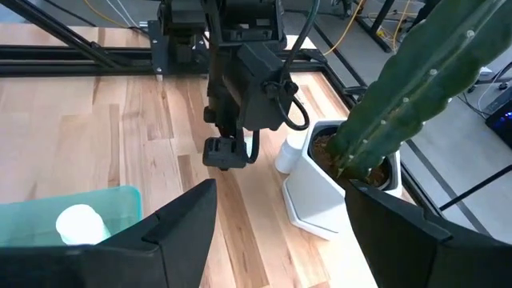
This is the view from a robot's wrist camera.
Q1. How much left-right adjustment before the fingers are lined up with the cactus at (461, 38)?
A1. right: 0.143 m

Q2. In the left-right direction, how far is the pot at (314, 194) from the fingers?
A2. right: 0.058 m

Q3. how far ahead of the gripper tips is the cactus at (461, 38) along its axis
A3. 0.116 m

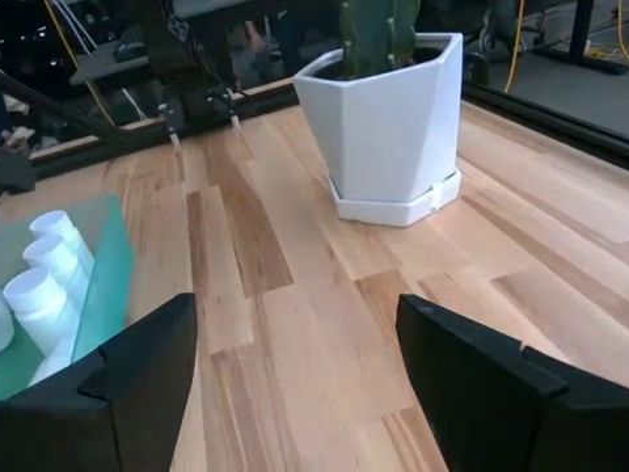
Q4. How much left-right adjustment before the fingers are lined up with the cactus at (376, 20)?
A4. right: 0.077 m

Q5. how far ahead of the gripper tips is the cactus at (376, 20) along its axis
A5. 0.272 m

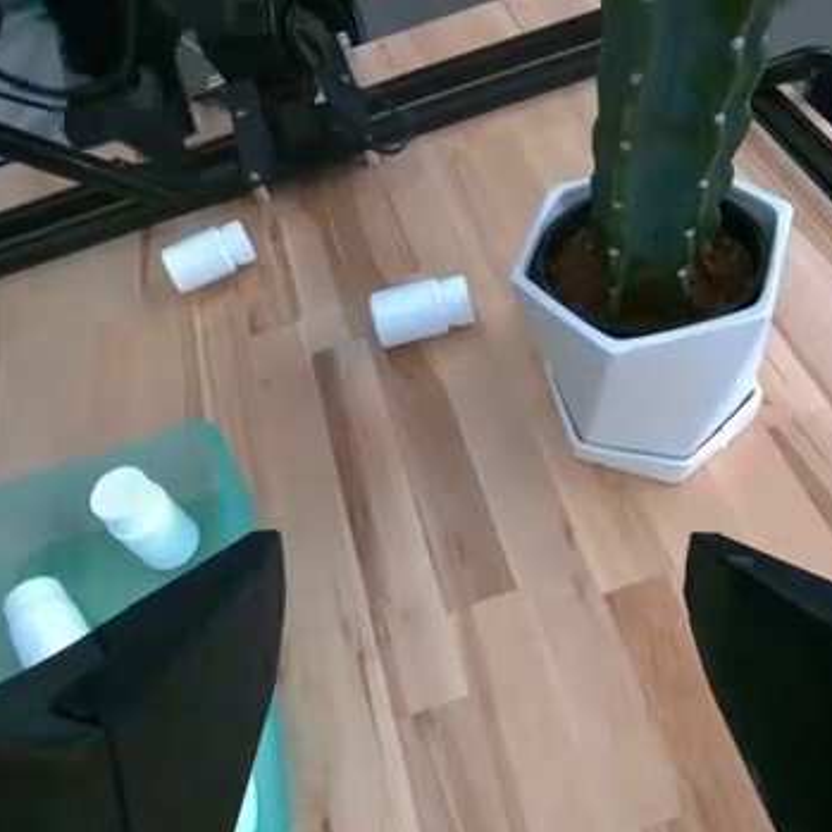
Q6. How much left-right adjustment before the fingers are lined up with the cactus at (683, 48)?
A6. right: 0.085 m

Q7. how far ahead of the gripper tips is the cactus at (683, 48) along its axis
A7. 0.221 m

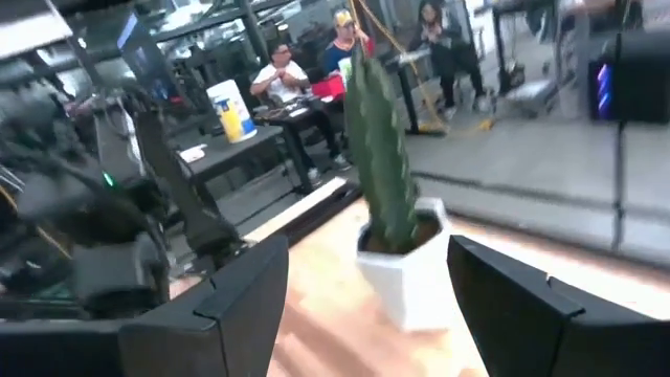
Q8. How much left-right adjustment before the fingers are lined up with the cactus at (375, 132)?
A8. right: 0.028 m

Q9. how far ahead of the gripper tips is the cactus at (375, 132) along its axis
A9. 0.290 m

